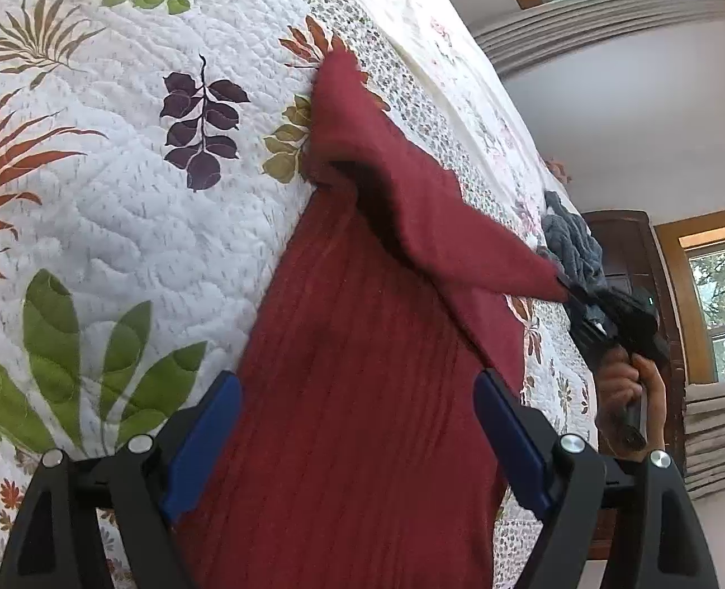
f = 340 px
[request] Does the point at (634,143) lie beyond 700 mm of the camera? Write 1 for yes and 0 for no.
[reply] 1
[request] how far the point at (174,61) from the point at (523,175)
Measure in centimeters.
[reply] 109.0
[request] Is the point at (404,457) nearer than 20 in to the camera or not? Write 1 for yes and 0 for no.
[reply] 1
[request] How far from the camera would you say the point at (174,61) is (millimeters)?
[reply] 156
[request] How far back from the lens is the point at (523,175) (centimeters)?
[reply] 99.8
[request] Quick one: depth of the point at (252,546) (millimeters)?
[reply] 142
